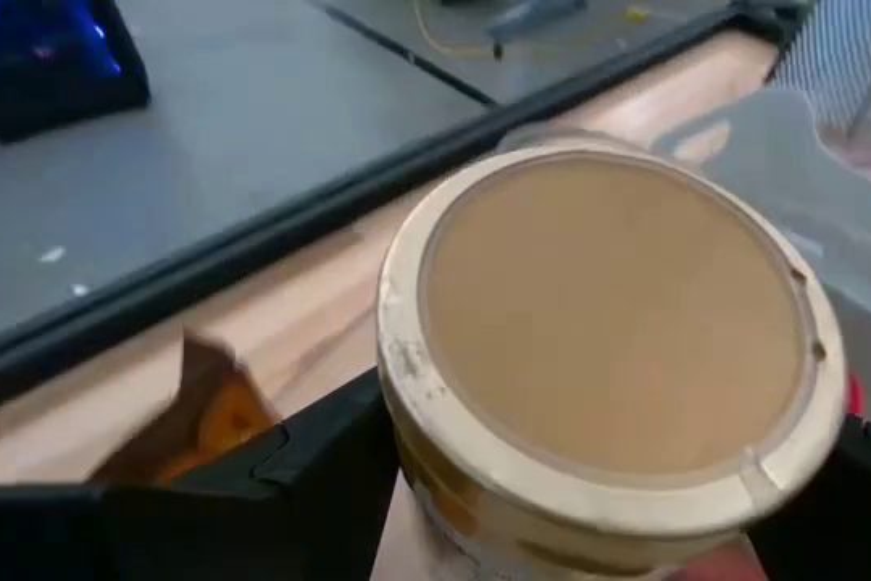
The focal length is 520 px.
To point right at the tan-lidded jar near (612,346), I need to shift 2 mm to the right and 30 mm up.
